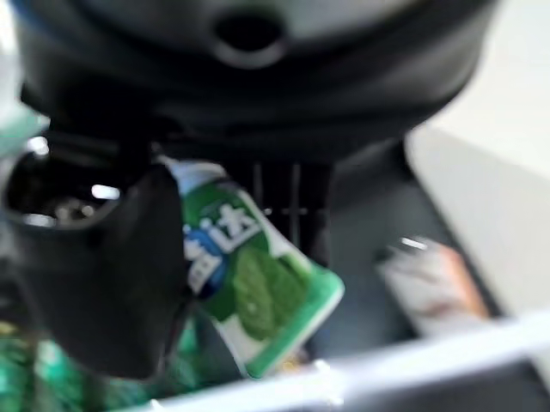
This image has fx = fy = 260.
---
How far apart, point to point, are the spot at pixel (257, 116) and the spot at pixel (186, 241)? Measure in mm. about 52 millimetres
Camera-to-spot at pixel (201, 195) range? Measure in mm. about 95 millimetres
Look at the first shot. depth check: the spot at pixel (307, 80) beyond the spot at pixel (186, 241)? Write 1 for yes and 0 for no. 0
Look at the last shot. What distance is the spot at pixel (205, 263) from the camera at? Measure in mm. about 88 millimetres
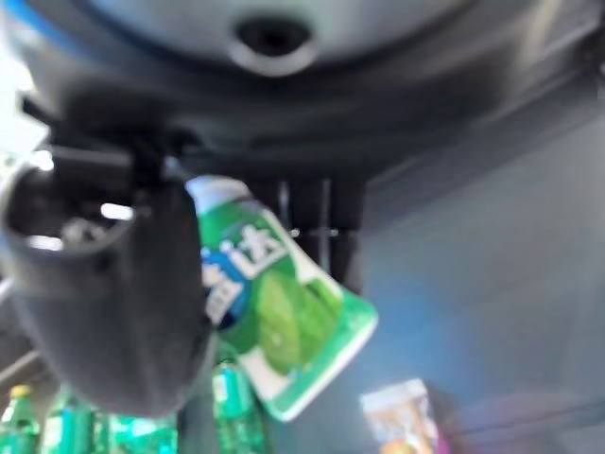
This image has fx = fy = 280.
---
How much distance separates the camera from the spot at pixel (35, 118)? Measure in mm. about 55 millimetres
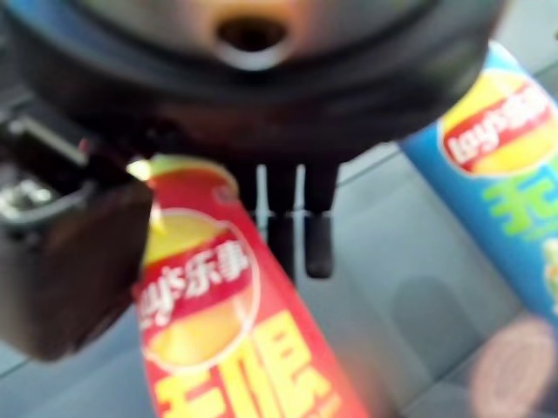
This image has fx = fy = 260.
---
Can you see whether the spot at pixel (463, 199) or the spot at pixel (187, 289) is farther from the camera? the spot at pixel (463, 199)
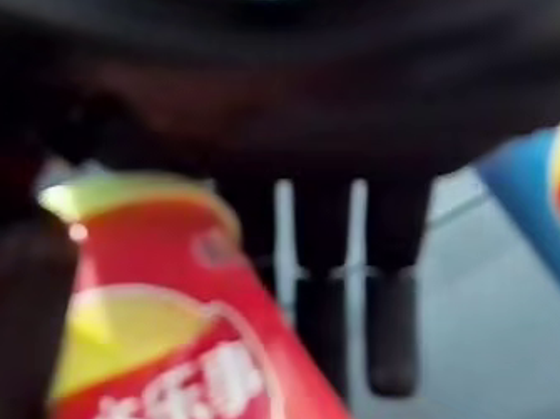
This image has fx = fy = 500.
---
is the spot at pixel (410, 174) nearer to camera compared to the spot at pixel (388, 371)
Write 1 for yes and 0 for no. 1
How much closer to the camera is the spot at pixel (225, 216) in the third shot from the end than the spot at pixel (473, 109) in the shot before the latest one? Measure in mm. 21 millimetres
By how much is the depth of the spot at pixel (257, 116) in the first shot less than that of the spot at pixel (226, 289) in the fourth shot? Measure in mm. 32 millimetres
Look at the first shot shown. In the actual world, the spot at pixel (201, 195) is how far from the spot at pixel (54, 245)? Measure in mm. about 51 millimetres
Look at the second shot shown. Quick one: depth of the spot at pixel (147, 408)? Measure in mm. about 71 millimetres
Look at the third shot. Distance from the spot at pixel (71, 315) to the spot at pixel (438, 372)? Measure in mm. about 291 millimetres
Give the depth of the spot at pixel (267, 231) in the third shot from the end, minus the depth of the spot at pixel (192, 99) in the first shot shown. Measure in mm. 40 millimetres
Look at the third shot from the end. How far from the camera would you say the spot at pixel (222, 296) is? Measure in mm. about 84 millimetres
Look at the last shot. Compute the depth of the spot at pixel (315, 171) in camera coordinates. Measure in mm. about 74 millimetres
